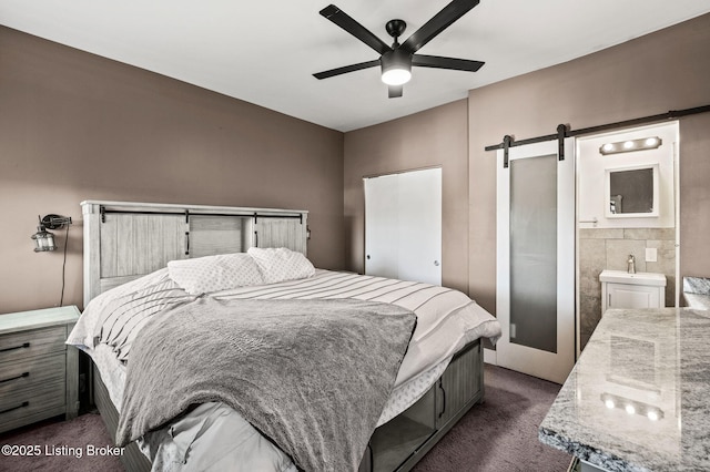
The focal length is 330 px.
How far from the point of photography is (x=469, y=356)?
2361mm

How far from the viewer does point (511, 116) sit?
326 centimetres

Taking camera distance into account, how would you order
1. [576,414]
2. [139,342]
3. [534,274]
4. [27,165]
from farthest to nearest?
[534,274]
[27,165]
[139,342]
[576,414]

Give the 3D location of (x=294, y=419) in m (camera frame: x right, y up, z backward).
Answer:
(-0.20, -0.61, -1.09)

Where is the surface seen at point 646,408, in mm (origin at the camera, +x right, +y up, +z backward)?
(596, -353, -667)

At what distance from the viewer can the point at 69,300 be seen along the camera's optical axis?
2676 mm

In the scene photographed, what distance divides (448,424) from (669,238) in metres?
3.04

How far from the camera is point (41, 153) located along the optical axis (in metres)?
2.53

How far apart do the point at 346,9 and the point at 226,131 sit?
198cm

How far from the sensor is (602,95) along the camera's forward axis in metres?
2.75

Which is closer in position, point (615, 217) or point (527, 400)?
point (527, 400)

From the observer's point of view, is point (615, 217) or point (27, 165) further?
point (615, 217)

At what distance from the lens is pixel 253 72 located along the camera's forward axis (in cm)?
312

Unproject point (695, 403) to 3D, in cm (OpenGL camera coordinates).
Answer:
(71, -35, -68)

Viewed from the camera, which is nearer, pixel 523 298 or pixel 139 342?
pixel 139 342

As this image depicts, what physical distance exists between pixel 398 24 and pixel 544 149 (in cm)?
178

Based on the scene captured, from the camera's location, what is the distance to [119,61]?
2889 millimetres

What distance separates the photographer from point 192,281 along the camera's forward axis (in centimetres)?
248

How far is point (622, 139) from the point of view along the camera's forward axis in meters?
3.42

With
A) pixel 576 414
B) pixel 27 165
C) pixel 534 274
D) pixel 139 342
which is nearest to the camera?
pixel 576 414

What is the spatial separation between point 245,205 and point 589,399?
11.9ft

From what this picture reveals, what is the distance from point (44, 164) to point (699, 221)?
490 centimetres

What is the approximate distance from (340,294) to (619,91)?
2806 millimetres
